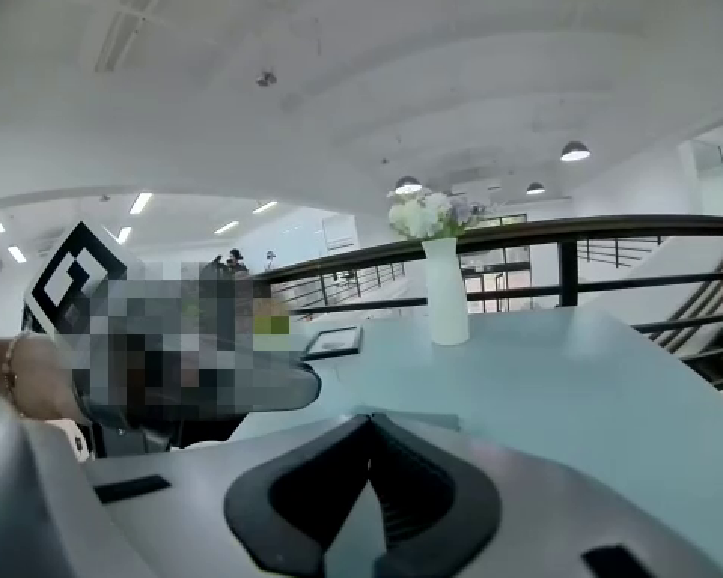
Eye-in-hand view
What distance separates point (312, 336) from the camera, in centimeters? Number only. 72.2
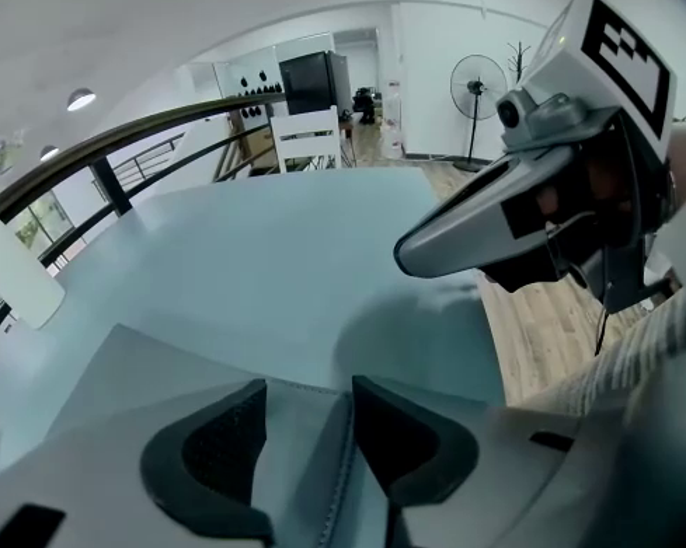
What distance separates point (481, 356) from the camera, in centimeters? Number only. 12.1
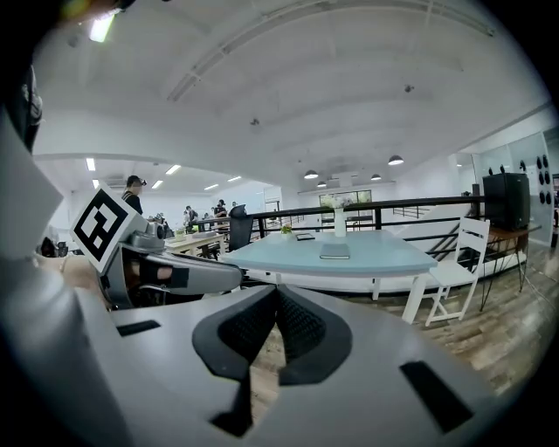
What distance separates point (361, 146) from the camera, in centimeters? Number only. 426.7
